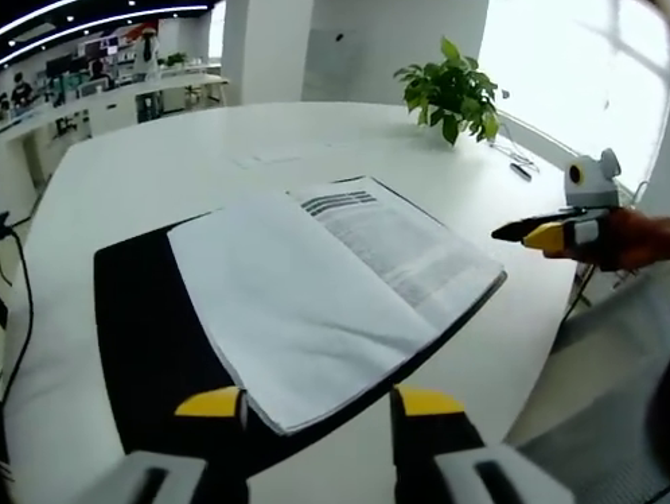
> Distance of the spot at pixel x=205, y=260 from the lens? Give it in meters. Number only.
0.302
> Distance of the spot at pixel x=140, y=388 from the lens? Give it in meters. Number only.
0.176
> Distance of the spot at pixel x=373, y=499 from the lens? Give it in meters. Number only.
0.146
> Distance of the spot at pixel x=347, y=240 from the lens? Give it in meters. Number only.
0.358
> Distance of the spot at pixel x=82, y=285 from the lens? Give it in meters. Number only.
0.237
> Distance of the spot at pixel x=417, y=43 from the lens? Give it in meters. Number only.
2.163
